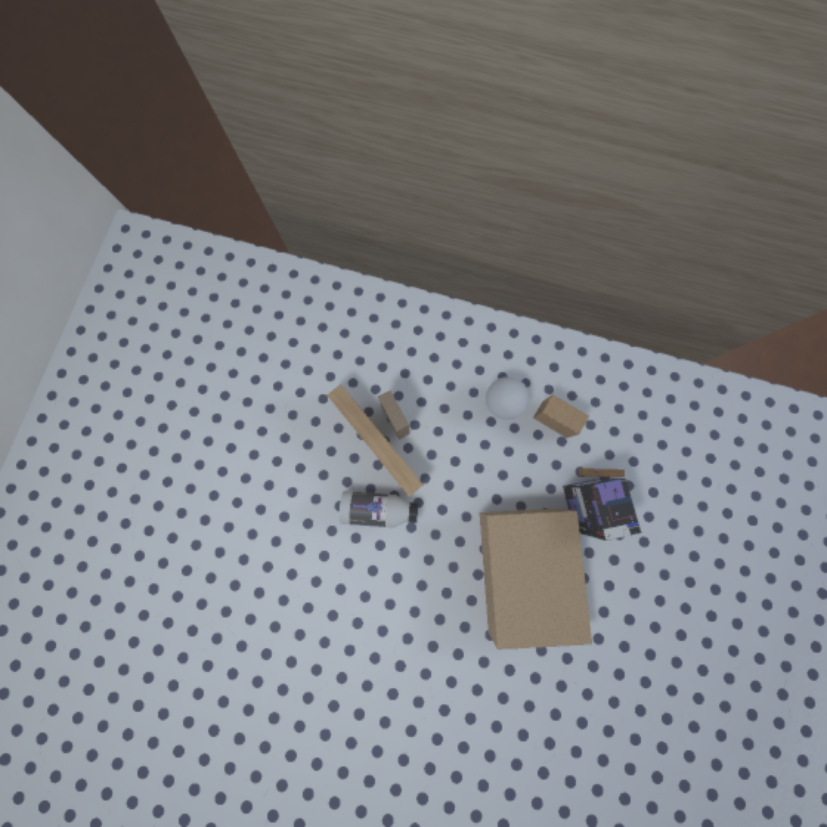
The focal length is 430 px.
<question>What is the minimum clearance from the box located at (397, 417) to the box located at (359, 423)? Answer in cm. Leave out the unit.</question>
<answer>1.7</answer>
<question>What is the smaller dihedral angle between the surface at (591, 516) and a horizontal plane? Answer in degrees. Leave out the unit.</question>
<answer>89</answer>
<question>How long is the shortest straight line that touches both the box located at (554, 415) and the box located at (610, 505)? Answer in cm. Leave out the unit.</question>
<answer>7.2</answer>
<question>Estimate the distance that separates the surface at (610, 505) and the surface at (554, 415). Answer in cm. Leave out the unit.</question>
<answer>14.9</answer>
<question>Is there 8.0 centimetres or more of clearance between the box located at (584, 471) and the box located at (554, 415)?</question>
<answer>no</answer>
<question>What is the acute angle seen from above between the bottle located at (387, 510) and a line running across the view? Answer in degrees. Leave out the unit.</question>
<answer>4</answer>
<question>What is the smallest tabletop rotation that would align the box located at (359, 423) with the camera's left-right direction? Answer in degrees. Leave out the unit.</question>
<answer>50</answer>
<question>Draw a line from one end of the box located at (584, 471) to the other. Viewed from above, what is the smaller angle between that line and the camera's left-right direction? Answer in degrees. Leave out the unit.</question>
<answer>2</answer>
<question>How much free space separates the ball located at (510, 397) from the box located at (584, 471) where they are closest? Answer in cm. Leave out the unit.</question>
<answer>12.6</answer>
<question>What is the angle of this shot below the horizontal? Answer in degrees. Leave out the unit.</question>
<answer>80</answer>
